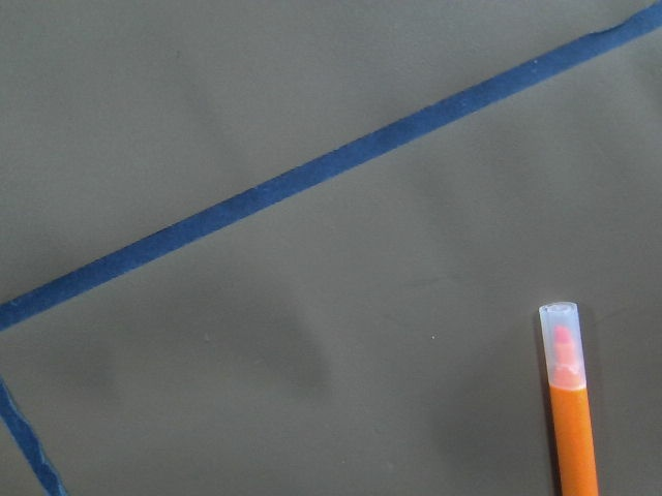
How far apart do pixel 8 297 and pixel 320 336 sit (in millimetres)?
134

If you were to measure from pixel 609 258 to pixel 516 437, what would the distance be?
93mm

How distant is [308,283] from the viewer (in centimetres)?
21.0

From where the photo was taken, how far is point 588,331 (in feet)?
0.72

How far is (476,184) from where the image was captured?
0.21 meters

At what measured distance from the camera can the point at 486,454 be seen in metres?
0.23

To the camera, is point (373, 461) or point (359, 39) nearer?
point (359, 39)

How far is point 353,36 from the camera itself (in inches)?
7.75

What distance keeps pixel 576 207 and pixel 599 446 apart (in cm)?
11.5

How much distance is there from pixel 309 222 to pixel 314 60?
6.7 cm

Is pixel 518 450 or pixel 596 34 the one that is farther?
pixel 518 450

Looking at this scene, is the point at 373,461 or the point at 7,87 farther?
the point at 373,461

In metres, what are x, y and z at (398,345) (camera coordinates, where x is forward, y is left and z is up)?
(0.216, -0.030, -0.043)

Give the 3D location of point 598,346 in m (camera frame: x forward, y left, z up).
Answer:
(0.221, -0.123, -0.044)

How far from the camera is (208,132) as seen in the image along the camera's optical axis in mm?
199

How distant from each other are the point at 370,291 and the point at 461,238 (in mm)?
46

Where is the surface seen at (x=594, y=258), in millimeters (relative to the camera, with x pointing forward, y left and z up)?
(215, -118, -4)

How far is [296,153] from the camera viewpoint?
0.20 metres

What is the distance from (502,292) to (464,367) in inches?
1.49

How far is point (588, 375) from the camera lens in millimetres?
223

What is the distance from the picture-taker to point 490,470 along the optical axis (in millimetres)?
226
